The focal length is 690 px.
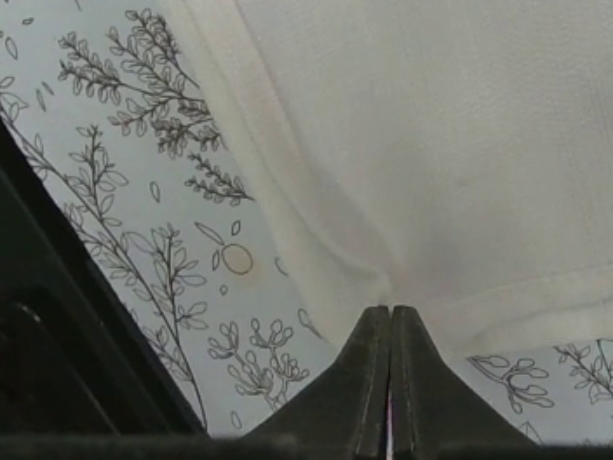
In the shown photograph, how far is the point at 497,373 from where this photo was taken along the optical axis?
173 mm

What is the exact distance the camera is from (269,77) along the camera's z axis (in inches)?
6.32

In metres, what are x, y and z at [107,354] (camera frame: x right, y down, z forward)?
(-0.063, 0.040, 0.230)

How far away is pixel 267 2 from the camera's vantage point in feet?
0.501

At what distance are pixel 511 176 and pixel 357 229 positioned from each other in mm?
41

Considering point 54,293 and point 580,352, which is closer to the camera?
point 580,352

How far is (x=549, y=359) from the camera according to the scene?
0.165 m

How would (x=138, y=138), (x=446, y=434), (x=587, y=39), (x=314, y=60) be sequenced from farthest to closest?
(x=138, y=138) > (x=314, y=60) > (x=587, y=39) > (x=446, y=434)

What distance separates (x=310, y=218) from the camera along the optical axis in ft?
0.572

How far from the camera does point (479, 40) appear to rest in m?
0.139

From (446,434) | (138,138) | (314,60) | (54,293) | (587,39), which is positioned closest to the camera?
(446,434)

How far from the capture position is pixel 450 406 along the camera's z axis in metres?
0.087

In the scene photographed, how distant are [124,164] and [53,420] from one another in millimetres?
106

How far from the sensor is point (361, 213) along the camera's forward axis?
0.551 ft

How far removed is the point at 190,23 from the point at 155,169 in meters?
0.041

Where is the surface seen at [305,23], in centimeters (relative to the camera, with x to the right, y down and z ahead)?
(0.0, -4.5, 15.1)

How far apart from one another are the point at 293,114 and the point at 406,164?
29 millimetres

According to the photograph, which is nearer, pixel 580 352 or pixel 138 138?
pixel 580 352

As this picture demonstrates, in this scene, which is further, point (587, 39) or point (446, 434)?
point (587, 39)

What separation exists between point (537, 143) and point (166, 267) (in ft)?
0.356

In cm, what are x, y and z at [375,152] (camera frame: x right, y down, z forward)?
(1.6, -1.8, 15.9)

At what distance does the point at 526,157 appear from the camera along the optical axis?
145 millimetres

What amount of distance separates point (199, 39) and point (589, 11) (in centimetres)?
8.7
